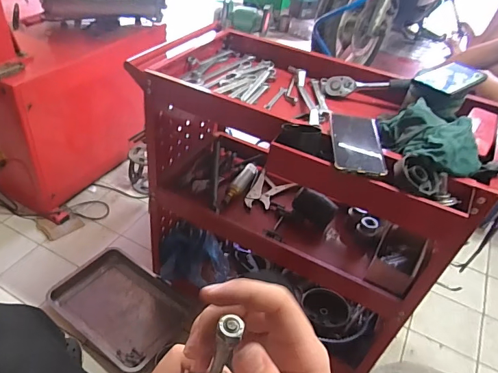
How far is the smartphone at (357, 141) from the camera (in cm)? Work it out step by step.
Opposite edges: (357, 117), (357, 174)
Physical size across the view: about 9.3 cm
Size in the image = 174 - 117 = 57 px
Focal length: about 390 px
Distance from the camera = focal length * physical size / size in the image = 390 * 9.3 / 57 = 63.6 cm
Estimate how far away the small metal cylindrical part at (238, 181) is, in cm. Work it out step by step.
Opposite edges: (255, 164), (223, 205)
Physical size across the view: about 14.3 cm
Size in the image = sqrt((255 - 223)^2 + (205 - 164)^2) = 52 px
Distance from the camera = focal length * physical size / size in the image = 390 * 14.3 / 52 = 107.2 cm
